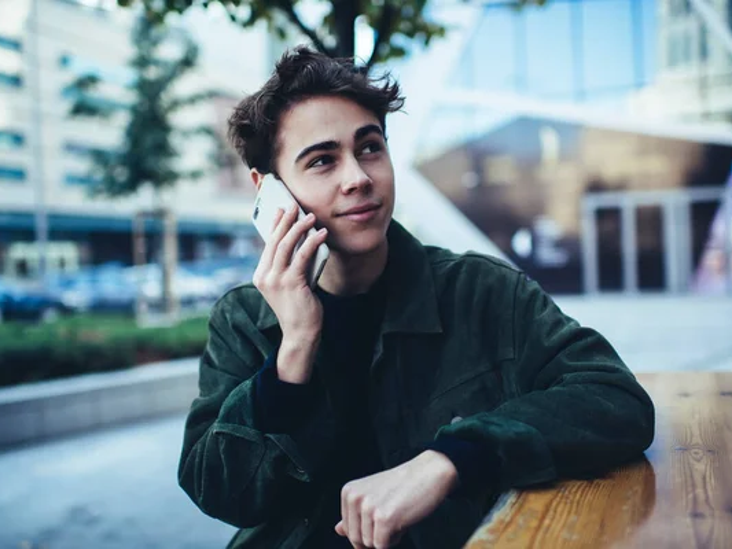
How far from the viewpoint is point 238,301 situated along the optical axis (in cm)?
192

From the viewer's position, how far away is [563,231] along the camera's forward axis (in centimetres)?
2022

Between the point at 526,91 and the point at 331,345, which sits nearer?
the point at 331,345

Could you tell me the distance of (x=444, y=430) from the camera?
1324 millimetres

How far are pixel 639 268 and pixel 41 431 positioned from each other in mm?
17116

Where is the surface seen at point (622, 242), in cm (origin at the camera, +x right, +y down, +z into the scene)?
(732, -92, 1954)

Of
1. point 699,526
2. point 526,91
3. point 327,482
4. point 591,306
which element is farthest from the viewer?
point 526,91

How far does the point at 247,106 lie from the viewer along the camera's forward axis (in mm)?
1966

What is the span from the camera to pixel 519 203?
813 inches

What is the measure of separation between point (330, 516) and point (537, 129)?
782 inches

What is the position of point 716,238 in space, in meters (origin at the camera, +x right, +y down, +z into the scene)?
(9.40, -0.98, 18.41)

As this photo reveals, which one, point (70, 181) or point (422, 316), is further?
point (70, 181)

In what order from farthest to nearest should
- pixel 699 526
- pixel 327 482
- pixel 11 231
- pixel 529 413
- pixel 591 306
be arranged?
pixel 11 231, pixel 591 306, pixel 327 482, pixel 529 413, pixel 699 526

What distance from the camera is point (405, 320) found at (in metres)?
1.76

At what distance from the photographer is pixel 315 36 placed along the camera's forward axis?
340cm

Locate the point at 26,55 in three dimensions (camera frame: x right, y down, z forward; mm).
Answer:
(-19435, -12550, 39089)

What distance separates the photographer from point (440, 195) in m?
21.6

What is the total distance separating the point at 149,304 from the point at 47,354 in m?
16.9

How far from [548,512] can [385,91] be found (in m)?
1.25

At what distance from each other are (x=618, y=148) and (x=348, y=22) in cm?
1772

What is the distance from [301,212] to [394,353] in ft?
1.43

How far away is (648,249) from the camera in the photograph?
1921cm

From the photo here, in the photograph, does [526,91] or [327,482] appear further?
[526,91]
